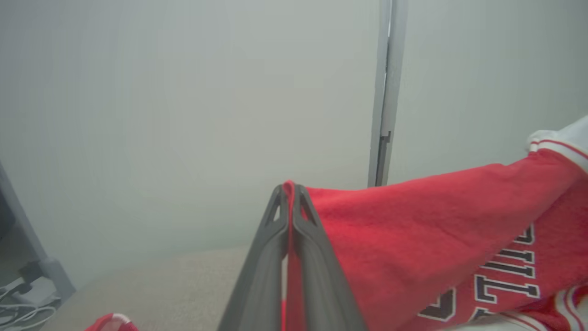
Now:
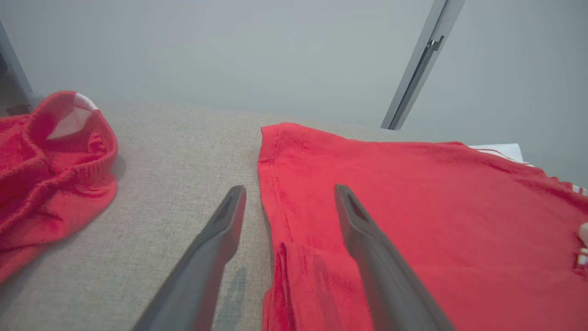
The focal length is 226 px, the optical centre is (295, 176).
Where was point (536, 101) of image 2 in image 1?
[490, 153]
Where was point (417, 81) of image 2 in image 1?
[382, 167]
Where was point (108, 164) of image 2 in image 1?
out of view
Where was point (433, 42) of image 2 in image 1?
[384, 136]
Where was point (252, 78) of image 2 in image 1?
[242, 202]
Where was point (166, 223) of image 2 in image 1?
out of view
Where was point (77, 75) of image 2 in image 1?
[88, 235]
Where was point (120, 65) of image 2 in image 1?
[126, 219]
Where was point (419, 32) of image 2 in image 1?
[370, 134]
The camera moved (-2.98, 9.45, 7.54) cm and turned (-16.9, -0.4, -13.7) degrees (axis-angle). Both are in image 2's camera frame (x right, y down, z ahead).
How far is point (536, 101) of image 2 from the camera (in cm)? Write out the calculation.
Same point in image 1: (490, 153)
Lens distortion: too large to triangulate
Depth: about 65.1 cm
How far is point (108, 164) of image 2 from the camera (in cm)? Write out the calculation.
Same point in image 1: out of view, so can't triangulate
Depth: about 17.6 cm
